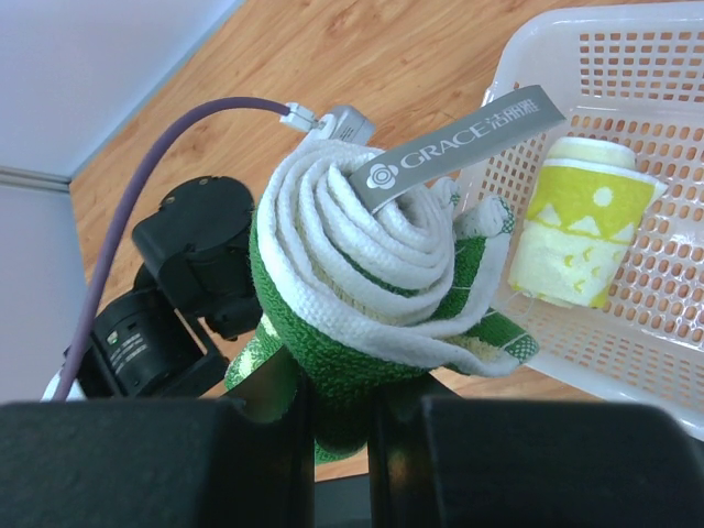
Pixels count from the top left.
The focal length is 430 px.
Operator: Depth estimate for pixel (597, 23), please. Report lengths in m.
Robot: 0.303 metres.
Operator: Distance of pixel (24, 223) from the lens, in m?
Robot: 0.899 metres.
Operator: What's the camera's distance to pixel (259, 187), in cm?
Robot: 62.9 centimetres.
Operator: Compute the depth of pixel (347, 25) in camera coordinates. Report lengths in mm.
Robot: 549 millimetres.
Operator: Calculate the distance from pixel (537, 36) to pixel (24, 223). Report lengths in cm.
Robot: 101.8 centimetres.
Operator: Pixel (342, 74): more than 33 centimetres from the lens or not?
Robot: Yes.
